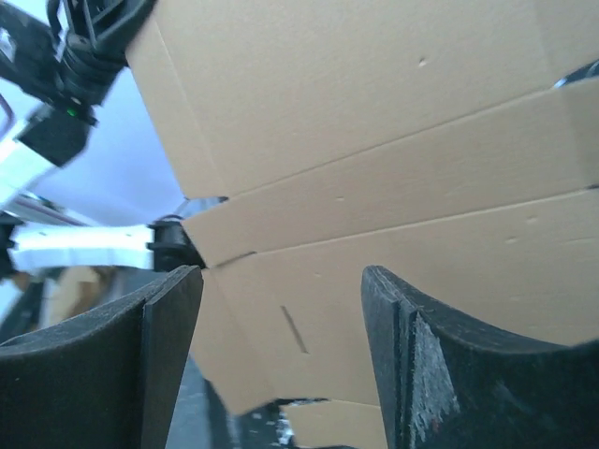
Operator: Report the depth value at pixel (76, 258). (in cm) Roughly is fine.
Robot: Around 57 cm.
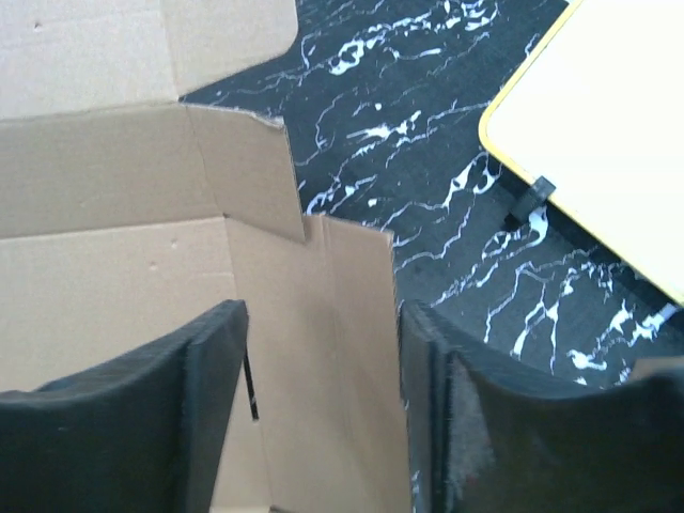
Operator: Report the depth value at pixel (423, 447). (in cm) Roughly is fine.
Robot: Around 11 cm.
